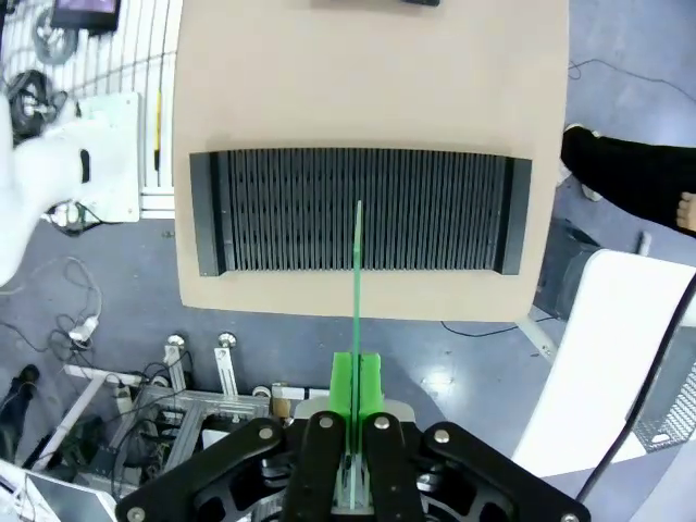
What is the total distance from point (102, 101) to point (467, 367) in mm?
1734

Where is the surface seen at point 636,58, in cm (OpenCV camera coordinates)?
(133.3, -98.2, 123.1)

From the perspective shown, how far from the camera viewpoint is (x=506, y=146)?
542mm

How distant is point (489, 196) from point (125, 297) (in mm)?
1576

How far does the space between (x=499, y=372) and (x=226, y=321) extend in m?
1.306

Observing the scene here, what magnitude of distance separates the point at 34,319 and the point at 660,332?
254.1 centimetres

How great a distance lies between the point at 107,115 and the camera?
59.9 cm

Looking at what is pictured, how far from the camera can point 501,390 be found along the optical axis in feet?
5.935

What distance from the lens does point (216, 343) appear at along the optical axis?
1.628 metres

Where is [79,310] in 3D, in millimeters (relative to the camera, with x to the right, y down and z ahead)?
(-1283, 189, 1551)

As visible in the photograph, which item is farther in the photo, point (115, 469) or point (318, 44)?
point (115, 469)

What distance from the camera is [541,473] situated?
2.709 feet

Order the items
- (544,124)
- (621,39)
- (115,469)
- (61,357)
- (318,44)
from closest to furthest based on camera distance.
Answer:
(318,44) < (544,124) < (115,469) < (621,39) < (61,357)

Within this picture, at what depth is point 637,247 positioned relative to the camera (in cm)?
157.1

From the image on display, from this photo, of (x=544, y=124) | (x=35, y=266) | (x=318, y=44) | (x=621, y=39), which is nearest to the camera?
(x=318, y=44)

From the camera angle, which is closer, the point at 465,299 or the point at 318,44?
the point at 318,44

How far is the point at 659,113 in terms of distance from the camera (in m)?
1.323

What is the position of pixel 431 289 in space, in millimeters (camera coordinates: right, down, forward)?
(134, 30, 614)

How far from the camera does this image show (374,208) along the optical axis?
0.548 meters

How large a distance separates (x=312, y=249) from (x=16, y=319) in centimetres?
204.1

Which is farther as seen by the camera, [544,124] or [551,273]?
[551,273]

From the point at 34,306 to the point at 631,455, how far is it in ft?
8.445

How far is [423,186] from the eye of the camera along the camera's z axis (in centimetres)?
54.0
